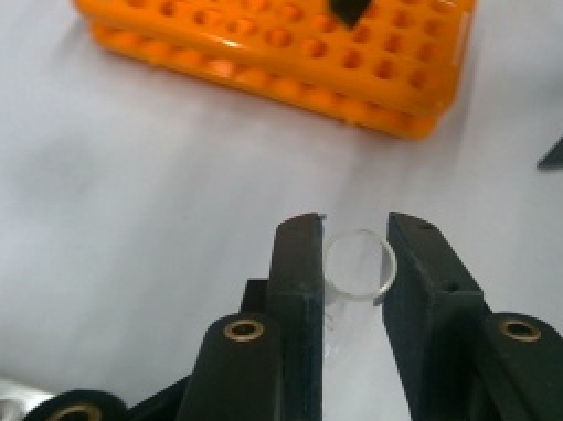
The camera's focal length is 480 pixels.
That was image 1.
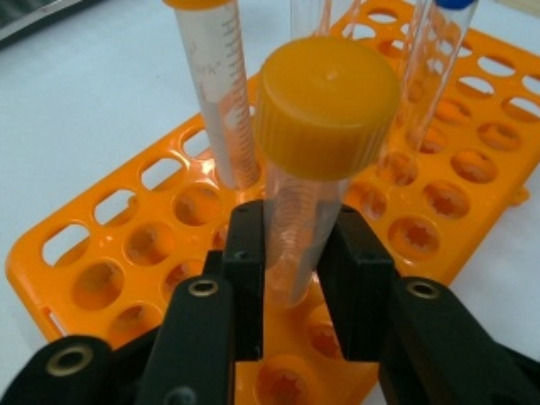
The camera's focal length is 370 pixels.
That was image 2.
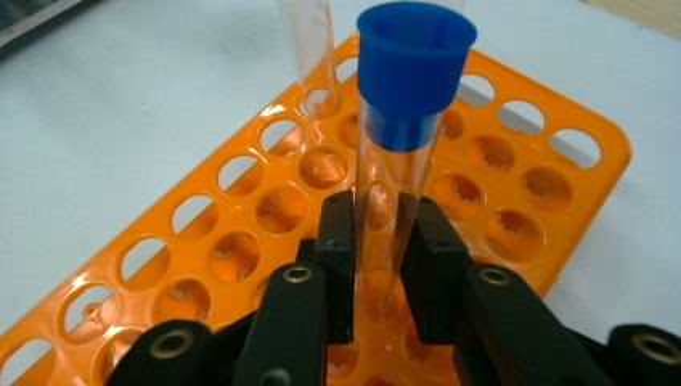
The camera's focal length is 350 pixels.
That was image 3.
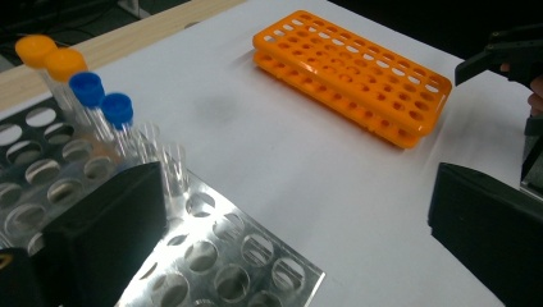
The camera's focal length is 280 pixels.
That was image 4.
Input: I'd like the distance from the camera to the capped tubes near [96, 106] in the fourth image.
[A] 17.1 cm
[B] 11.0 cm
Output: [A] 17.1 cm
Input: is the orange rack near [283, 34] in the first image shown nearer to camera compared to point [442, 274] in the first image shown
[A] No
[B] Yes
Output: [A] No
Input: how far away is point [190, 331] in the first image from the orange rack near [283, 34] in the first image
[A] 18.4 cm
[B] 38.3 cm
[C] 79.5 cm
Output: [A] 18.4 cm
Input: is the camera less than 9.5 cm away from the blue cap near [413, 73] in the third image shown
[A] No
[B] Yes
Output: [B] Yes
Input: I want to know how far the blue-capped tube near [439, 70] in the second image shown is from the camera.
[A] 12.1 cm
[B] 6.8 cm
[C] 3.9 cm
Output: [A] 12.1 cm
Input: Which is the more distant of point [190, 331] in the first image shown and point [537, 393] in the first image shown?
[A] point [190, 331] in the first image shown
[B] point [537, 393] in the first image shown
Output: [A] point [190, 331] in the first image shown
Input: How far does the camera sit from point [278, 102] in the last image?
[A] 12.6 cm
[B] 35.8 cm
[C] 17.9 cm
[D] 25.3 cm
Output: [B] 35.8 cm
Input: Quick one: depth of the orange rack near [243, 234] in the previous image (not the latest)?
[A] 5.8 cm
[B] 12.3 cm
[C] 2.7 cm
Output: [B] 12.3 cm
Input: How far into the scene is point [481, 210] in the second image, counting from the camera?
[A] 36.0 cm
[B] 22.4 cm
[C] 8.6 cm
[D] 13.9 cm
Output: [D] 13.9 cm
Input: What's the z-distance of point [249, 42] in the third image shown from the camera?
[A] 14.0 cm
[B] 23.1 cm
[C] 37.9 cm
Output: [B] 23.1 cm
